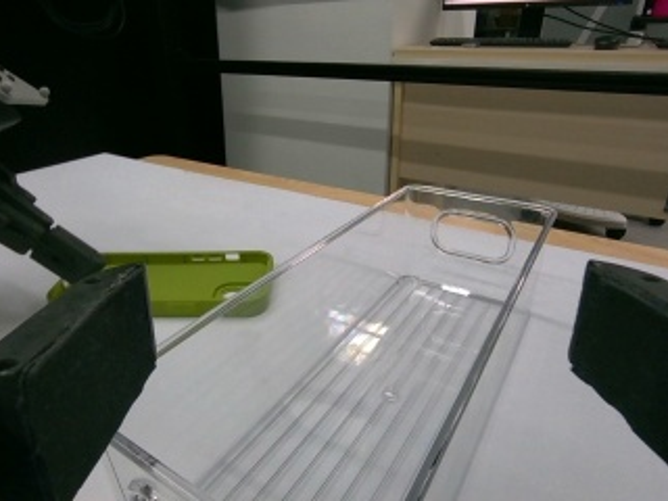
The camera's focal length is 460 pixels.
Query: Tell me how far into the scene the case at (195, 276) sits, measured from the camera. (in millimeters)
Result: 345 millimeters
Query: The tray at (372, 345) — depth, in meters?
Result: 0.271 meters
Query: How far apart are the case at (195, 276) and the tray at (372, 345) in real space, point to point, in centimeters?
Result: 15.3 centimeters
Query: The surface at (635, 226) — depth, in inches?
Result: 77.4 inches
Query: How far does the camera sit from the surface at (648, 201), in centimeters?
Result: 124.3 centimeters
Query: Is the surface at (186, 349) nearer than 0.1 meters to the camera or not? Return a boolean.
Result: false
